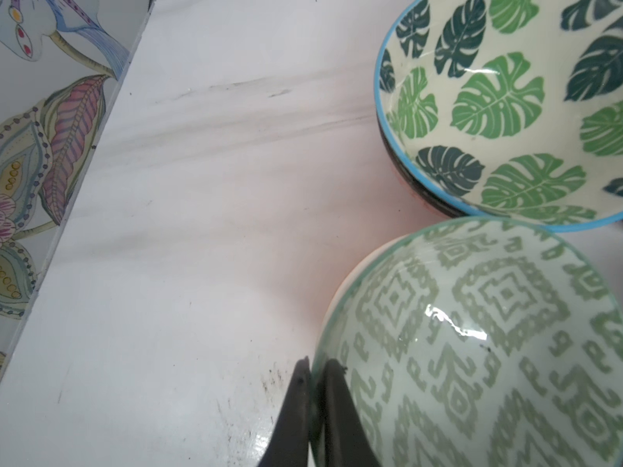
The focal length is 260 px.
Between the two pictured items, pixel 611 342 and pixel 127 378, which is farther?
pixel 127 378

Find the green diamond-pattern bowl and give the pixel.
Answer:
[494,344]

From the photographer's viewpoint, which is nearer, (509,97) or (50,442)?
(509,97)

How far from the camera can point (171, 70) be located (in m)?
0.197

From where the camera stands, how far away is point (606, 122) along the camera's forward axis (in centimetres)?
11.7

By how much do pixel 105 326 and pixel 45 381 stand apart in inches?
1.95

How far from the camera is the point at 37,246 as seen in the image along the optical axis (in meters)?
0.233

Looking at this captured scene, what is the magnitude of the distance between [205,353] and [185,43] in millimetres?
211

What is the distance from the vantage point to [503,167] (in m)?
0.142

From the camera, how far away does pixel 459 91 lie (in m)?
0.151

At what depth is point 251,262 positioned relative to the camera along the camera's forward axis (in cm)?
17.3

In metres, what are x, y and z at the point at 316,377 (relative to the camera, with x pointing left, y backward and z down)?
(-0.002, -0.083, 0.042)

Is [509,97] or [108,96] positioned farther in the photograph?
[108,96]

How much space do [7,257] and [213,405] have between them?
0.205 meters

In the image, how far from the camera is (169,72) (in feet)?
0.647

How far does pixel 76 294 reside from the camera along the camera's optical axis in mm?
182

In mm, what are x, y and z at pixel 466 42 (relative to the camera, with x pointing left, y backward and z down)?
(-84, -136, -96)

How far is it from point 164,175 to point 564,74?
24.3 cm
